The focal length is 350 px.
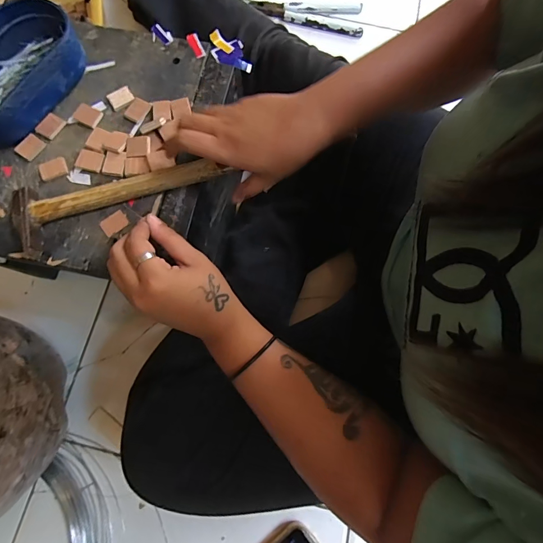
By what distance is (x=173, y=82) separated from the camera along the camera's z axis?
14.83 inches

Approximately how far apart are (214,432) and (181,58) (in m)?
0.394

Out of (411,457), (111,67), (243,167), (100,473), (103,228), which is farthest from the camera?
(100,473)

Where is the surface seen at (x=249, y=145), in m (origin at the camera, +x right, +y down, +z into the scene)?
(-0.018, -0.104, 0.283)

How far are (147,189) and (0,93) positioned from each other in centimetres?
19.4

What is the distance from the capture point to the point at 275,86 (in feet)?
1.613

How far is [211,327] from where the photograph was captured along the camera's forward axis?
11.86 inches

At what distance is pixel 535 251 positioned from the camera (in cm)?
16.4

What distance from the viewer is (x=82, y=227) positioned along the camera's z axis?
342 mm

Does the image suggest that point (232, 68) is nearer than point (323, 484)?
No

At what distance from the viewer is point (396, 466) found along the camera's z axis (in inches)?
10.24

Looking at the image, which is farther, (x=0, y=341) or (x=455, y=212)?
(x=0, y=341)

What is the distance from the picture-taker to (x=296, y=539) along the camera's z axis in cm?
45.1

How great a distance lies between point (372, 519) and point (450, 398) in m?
0.139

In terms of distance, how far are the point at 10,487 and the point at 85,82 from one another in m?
0.428

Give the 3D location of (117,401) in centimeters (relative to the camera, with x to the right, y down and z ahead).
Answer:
(-21.0, 17.6, 50.2)

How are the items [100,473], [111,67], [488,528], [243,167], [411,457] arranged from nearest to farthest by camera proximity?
[488,528], [411,457], [243,167], [111,67], [100,473]

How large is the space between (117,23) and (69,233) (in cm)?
53.4

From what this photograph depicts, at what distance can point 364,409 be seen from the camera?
0.288m

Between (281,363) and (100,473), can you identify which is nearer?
(281,363)

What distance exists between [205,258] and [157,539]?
382 millimetres

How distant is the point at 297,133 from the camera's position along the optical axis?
0.271 meters

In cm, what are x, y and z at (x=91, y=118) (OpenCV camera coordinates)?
(-18.6, -15.9, 36.1)
